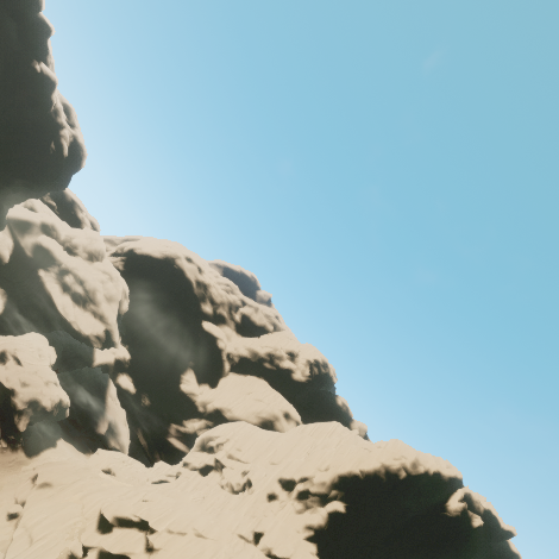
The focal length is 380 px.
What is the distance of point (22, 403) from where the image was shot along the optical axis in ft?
163

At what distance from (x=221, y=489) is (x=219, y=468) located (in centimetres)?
472

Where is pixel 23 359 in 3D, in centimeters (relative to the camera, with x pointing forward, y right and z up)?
(5379, -3796, -1187)

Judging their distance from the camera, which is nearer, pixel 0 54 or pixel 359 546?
pixel 359 546

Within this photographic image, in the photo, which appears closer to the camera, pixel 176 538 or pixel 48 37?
pixel 176 538

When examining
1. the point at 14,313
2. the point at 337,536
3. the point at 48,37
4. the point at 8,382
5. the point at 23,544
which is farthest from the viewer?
the point at 14,313

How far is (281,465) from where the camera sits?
57.5 m

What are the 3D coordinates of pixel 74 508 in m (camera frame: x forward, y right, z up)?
(40.41, -22.88, -25.42)

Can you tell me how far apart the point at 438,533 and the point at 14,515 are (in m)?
45.3

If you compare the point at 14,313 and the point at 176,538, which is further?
the point at 14,313

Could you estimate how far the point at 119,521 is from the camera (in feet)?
128

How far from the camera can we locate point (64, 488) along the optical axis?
43.1 meters

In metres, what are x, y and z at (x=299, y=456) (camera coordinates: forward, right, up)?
(58.46, 2.80, -27.35)

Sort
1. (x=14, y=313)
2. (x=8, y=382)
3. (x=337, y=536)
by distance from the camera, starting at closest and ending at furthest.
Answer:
(x=337, y=536) < (x=8, y=382) < (x=14, y=313)

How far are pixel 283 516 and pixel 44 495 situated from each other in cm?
2744

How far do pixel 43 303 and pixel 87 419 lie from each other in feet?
82.6

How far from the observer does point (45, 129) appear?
184 feet

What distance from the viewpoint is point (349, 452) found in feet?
158

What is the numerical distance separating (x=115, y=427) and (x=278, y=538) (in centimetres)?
4943

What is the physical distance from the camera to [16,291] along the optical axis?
74745 millimetres

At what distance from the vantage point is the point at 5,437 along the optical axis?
46659 mm

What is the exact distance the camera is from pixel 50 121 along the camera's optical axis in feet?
188

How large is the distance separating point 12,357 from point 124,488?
81.7 ft
